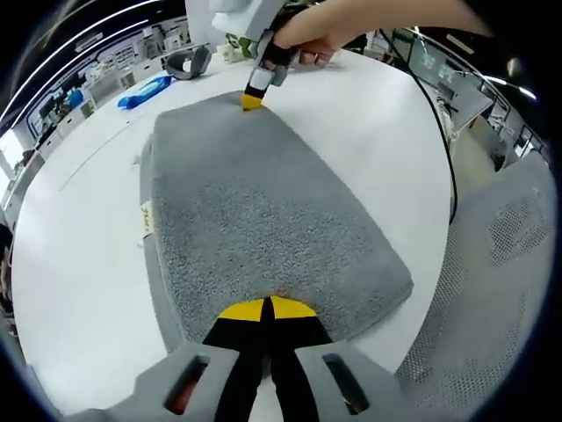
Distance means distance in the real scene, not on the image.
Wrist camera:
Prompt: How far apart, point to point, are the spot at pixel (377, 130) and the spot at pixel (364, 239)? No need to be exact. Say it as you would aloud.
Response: two hundred twenty-two millimetres

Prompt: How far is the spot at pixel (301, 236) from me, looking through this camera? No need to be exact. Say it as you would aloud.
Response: one hundred twenty-nine millimetres

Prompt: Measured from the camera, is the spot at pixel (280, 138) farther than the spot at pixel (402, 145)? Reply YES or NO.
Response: NO

